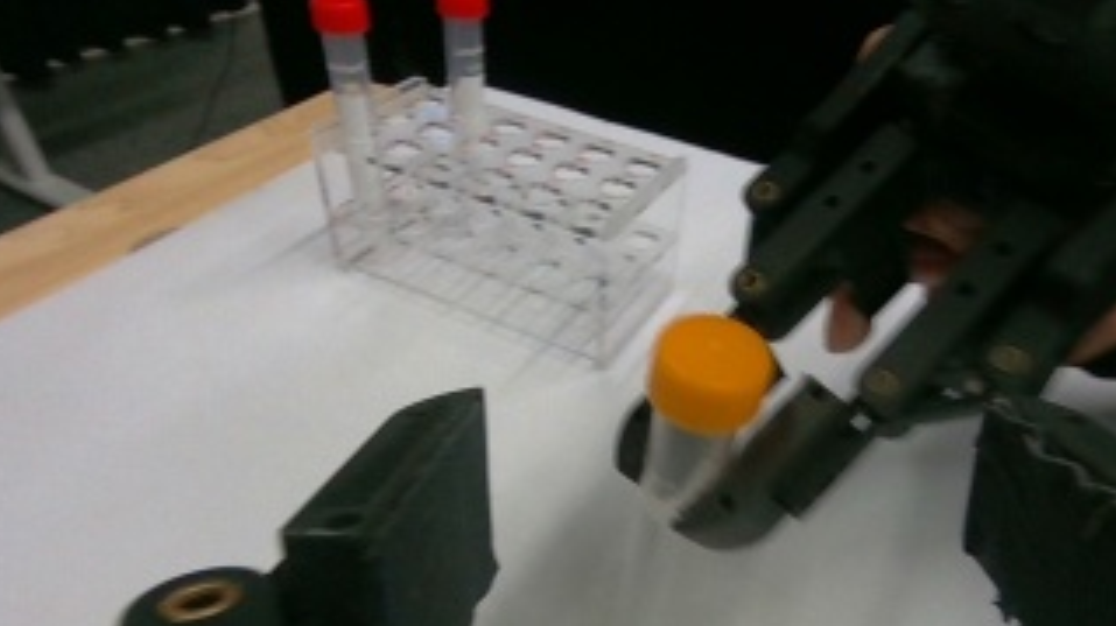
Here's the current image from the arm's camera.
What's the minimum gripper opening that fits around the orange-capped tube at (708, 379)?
Roughly 0.7 in.

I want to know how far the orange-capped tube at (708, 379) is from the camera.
Roughly 5.1 in.

